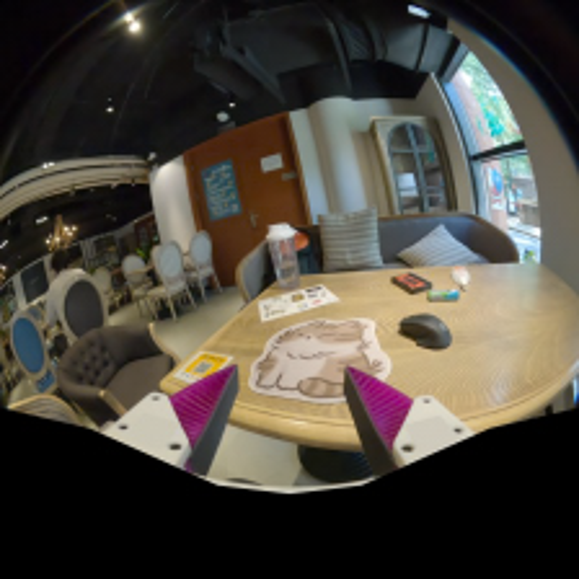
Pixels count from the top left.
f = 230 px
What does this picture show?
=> A two-jawed gripper faces a wooden table with various small items on it in a café-like room.
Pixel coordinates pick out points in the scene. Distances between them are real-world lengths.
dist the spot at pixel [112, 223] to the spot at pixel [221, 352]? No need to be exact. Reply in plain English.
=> Between the spot at pixel [112, 223] and the spot at pixel [221, 352], the distance is 258 inches.
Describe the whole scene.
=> A wooden table holds a cartoon animal cutout, a dark computer mouse, a clear cup with a white lid and a few other small items. Behind it are a sofa with striped cushions, a brown door and a glass-fronted cabinet, with a window on the right and more chairs on the left. Two purple and dark gripper jaws reach in from the bottom.
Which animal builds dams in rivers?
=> Beavers build dams in rivers and streams.
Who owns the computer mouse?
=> I can't tell from the photo who owns it.
